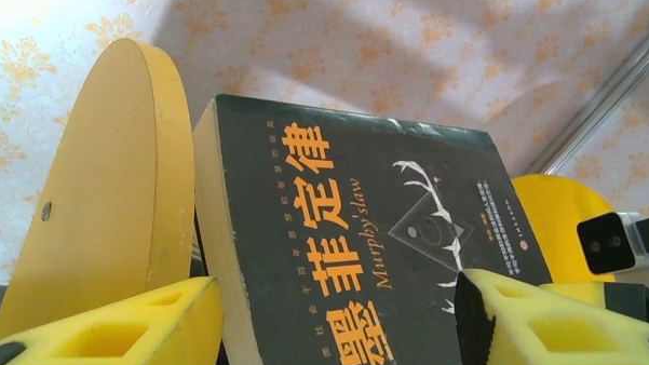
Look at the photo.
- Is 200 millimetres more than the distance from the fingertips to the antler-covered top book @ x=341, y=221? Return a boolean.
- true
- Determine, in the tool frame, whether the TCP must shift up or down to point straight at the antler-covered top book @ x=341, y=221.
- down
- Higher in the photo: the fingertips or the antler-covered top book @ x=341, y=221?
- the antler-covered top book @ x=341, y=221
